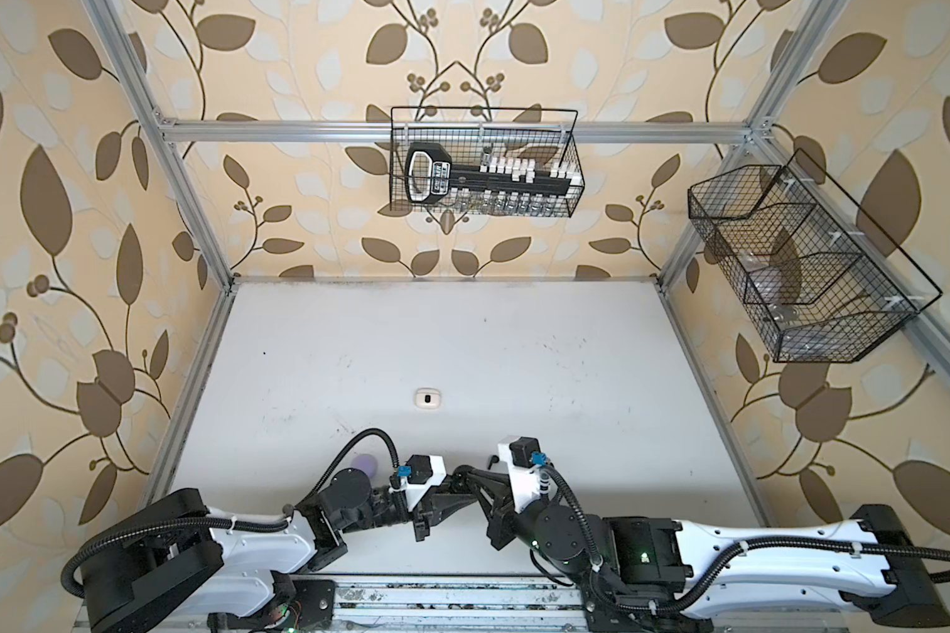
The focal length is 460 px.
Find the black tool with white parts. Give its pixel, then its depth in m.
(431, 178), 0.857 m
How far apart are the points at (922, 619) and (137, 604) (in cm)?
77.4
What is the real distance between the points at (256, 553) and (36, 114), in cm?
69.3
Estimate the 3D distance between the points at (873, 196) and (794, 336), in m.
0.274
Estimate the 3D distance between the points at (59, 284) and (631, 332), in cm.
115.0
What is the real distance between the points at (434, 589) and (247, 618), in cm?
30.3
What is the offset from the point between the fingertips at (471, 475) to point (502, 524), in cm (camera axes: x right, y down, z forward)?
2.7, 3.0, -10.3
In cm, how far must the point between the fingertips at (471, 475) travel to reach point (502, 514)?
11.2
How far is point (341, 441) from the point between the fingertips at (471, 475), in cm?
20.5
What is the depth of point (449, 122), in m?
0.935
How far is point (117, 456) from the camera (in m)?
0.843
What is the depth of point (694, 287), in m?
1.155
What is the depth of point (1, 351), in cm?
61.3
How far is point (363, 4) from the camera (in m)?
0.780
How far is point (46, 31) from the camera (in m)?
0.694
